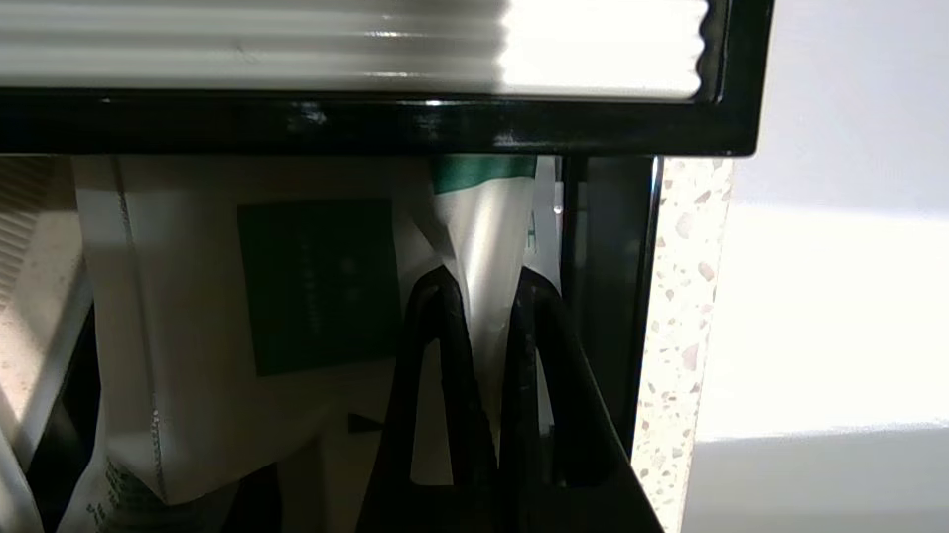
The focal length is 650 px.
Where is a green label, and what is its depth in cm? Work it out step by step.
Position in the image: (320, 254)
Opposite edges: (247, 291), (396, 276)
Apparent span = sqrt((396 - 247)^2 + (291 - 276)^2) = 150 px
Actual span ≈ 2.8 cm
Distance from the camera = focal length * actual span / apparent span = 650 * 2.8 / 150 = 12.1 cm
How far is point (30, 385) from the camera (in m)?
0.14
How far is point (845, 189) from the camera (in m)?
0.33
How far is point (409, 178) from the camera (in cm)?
11.6
